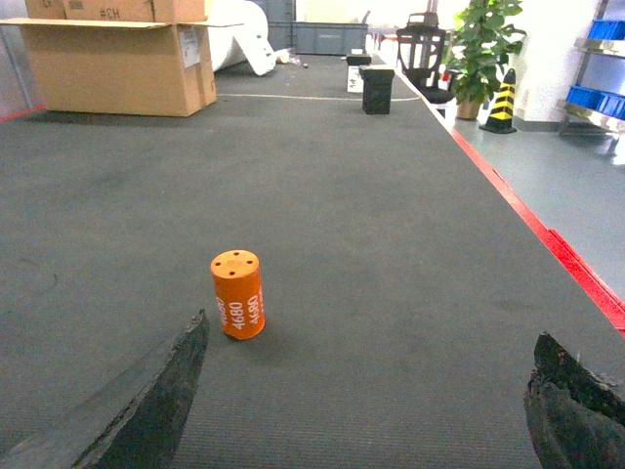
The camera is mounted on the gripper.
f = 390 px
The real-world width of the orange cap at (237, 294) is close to 4.3cm.
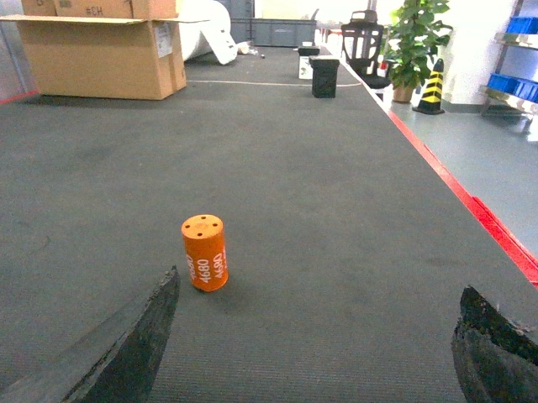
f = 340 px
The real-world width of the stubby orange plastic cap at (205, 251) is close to 4.3cm.
